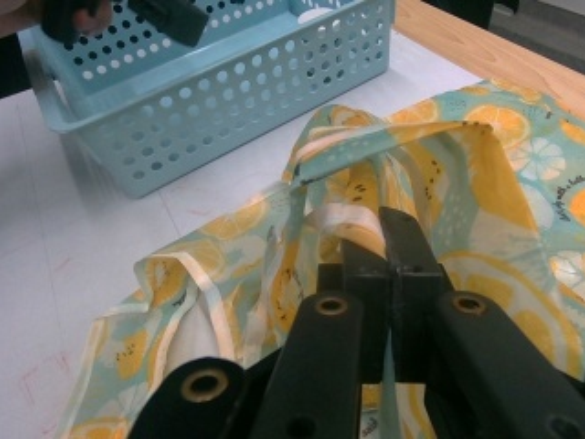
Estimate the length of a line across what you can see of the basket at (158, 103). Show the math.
Actual size ≈ 27.8 cm
Edges: (47, 124), (389, 23)
Apparent size = √((389 - 47)² + (124 - 23)²) = 357 px
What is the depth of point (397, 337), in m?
0.079
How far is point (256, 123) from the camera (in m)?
0.339
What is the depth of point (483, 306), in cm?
7.0
